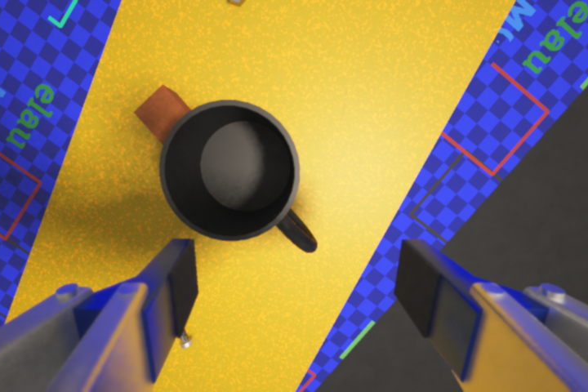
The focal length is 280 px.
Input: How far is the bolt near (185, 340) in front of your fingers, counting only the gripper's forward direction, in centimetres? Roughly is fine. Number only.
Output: 10
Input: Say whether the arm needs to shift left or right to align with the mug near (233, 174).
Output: left
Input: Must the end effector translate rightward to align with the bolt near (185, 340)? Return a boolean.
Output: false
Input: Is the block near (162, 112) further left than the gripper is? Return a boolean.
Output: true
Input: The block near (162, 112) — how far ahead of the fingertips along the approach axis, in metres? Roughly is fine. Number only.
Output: 0.11
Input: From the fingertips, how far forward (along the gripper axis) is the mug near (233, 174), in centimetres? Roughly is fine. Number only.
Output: 13
